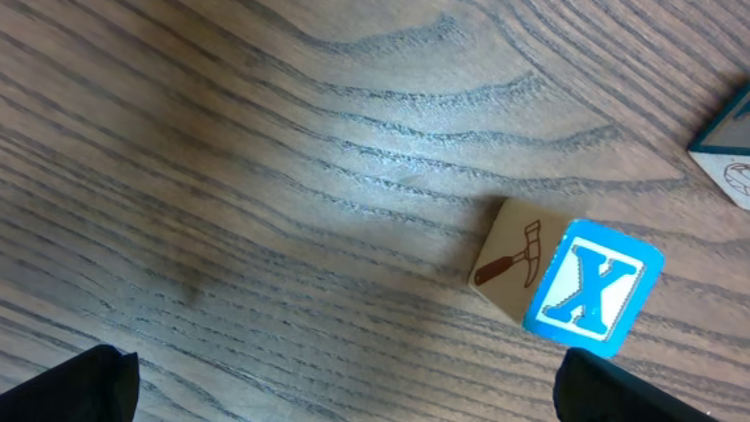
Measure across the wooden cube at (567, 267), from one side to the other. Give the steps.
Actual span ≈ 3.0 cm
Edges: (540, 334), (587, 220)
Apparent span = √((587 - 540)² + (334 - 220)²) = 123 px
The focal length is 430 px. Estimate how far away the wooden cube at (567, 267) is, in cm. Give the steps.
Distance from the camera = focal length · actual span / apparent span = 430 · 3.0 / 123 = 10.5 cm
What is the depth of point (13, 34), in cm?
10.6
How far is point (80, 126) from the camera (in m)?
0.11
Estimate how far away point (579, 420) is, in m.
0.08
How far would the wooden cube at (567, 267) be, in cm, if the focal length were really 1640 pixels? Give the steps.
Distance from the camera = focal length · actual span / apparent span = 1640 · 3.0 / 123 = 40.0 cm
